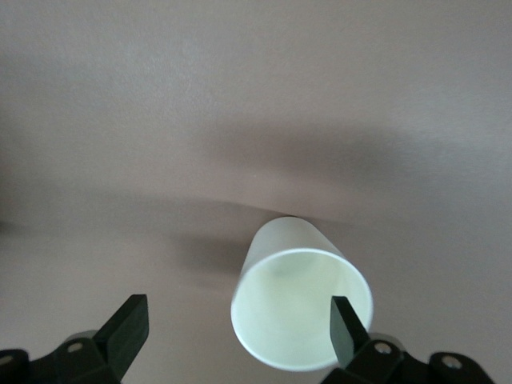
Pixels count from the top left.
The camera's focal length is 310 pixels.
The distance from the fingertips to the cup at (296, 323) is 2 inches.
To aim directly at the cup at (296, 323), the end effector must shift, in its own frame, down.
